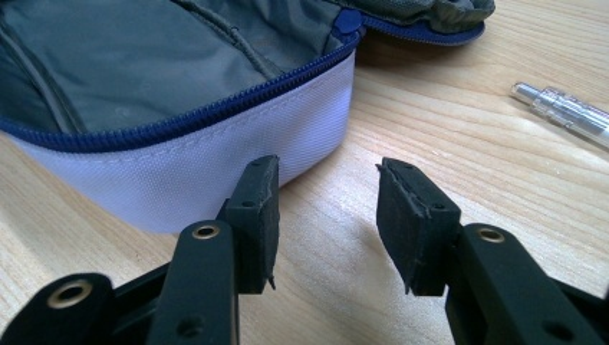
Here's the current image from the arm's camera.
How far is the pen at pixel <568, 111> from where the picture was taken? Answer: about 13.2cm
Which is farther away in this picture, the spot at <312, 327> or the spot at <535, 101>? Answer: the spot at <535, 101>
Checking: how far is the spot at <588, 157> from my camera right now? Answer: about 12.9cm
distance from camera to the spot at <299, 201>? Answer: about 12.3cm
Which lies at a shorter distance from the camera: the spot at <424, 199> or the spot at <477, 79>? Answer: the spot at <424, 199>
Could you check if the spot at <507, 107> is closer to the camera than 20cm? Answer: yes
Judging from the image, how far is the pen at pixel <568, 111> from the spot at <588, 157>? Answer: about 2.1cm
